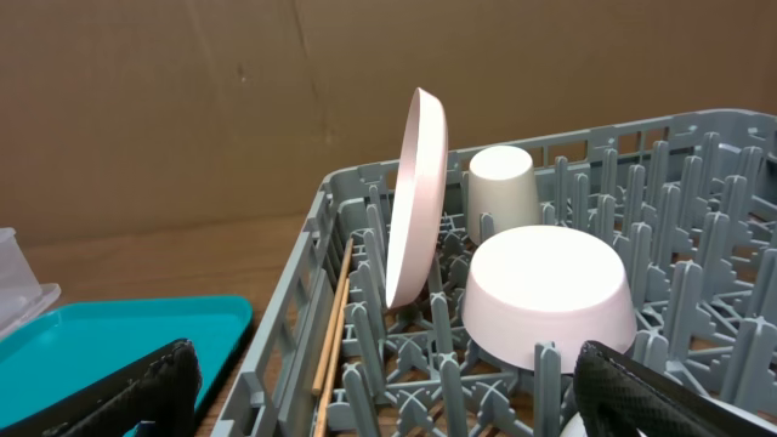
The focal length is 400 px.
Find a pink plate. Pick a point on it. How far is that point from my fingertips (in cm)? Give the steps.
Where the fingertips would meet: pixel (384, 361), depth ~ 9.5 cm
Pink plate: pixel (419, 193), depth ~ 25.3 cm
Ahead = object depth - fingertip depth = 25.3 - 9.5 = 15.8 cm
Right of the fingertips ~ 2.2 cm
Down from the fingertips ~ -5.0 cm
Straight-line distance = sqrt(ahead**2 + right**2 + down**2) = sqrt(15.8**2 + 2.2**2 + (-5.0)**2) = 16.7 cm
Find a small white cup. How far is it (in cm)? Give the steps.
Pixel: (503, 183)
Edges: (468, 198), (536, 186)
Span in the image = sqrt((536 - 468)**2 + (198 - 186)**2) = 69 px
Actual span ~ 6.3 cm
Distance = focal length * actual span / span in the image = 400 * 6.3 / 69 = 36.5 cm
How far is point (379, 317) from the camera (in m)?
0.330
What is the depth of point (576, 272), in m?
0.250
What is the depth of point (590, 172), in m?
0.485
